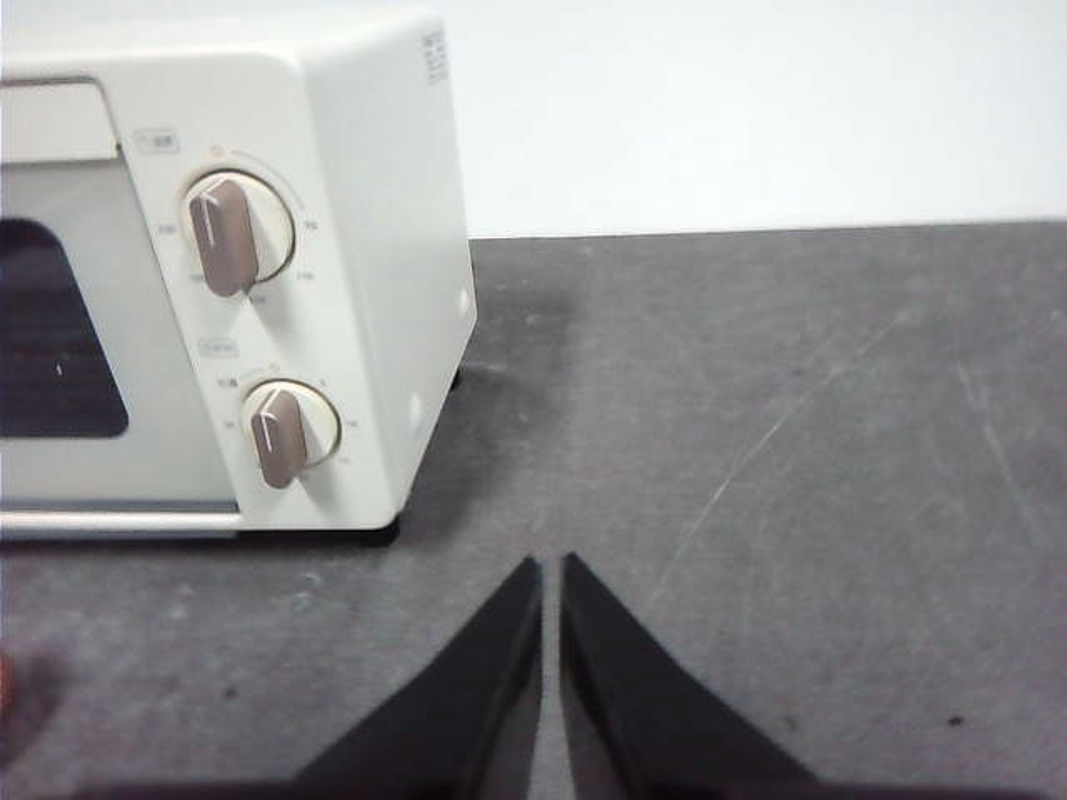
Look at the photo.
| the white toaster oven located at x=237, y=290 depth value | 24 cm. |
